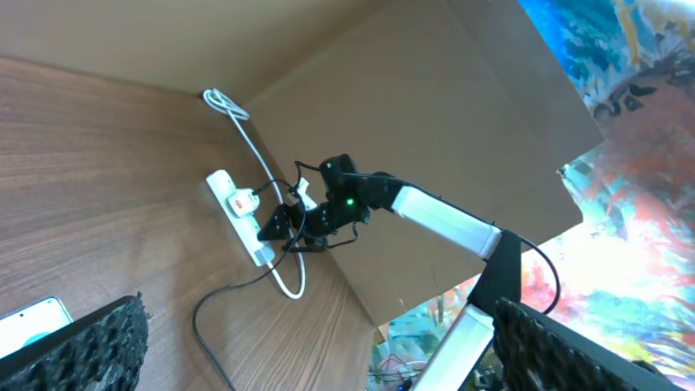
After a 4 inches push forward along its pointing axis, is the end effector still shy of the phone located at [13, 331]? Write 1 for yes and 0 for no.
1
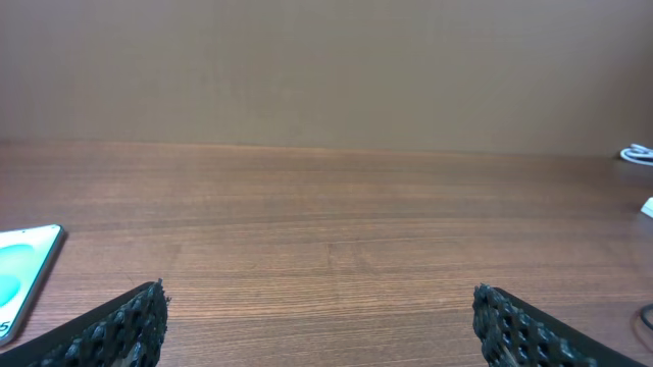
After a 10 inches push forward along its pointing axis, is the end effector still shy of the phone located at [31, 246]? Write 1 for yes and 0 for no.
0
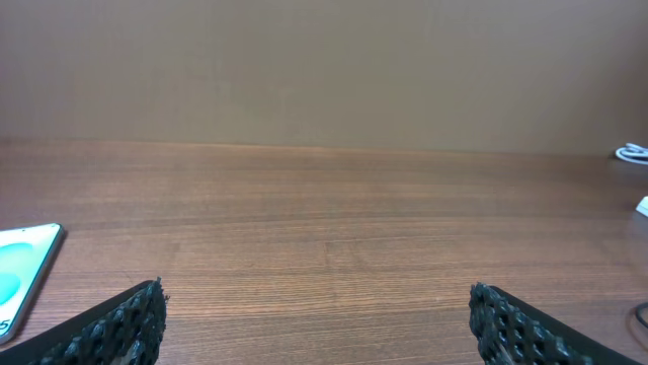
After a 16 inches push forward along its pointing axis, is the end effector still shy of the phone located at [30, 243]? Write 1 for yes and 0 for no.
0
